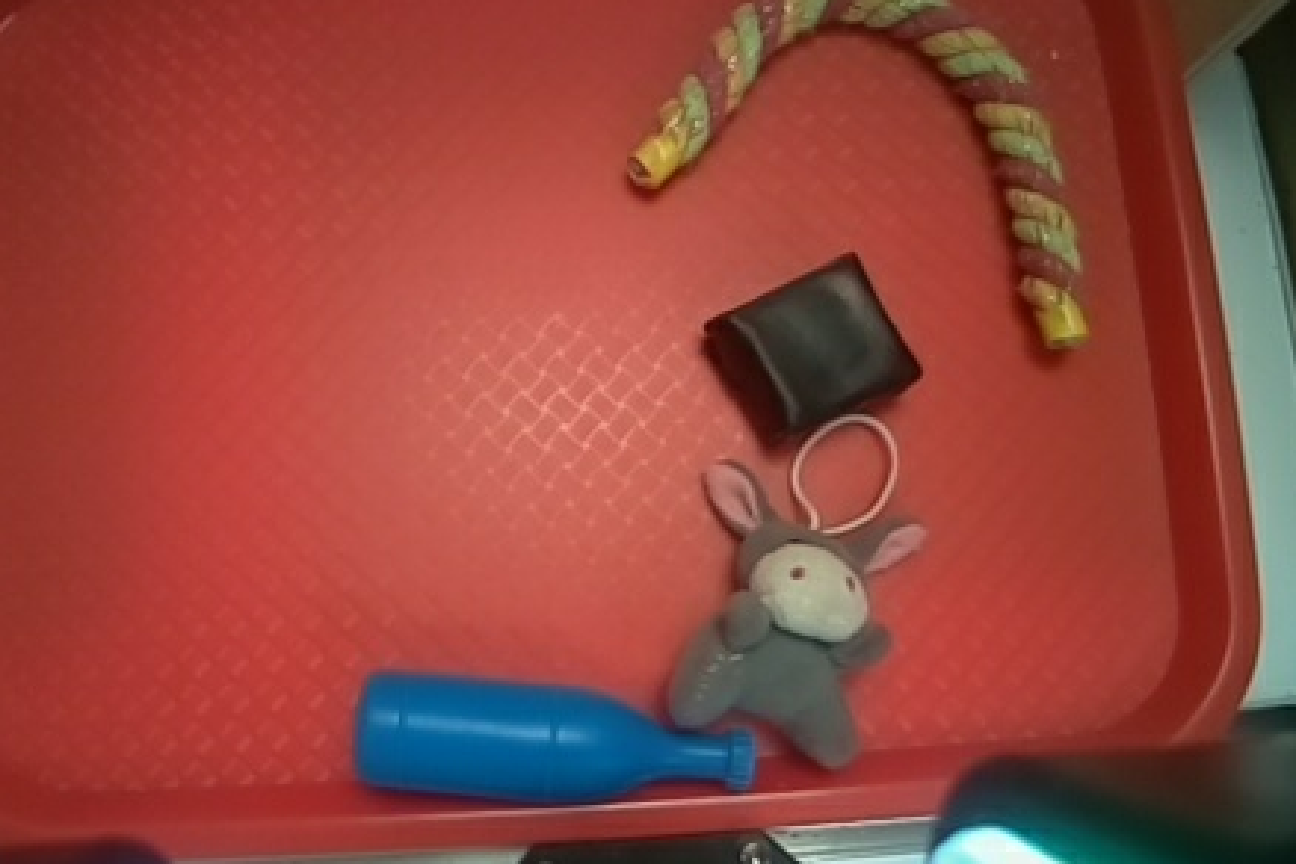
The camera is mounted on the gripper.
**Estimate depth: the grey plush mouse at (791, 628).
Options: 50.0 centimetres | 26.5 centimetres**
26.5 centimetres

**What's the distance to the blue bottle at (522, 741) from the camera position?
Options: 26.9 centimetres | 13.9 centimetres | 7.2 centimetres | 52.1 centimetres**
26.9 centimetres

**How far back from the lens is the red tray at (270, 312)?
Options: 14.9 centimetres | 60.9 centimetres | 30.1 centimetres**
30.1 centimetres

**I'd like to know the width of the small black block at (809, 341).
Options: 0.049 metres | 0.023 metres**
0.049 metres

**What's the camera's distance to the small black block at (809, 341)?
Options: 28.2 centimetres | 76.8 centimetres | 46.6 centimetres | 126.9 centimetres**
28.2 centimetres

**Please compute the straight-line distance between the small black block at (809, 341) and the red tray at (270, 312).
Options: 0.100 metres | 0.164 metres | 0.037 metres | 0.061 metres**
0.164 metres

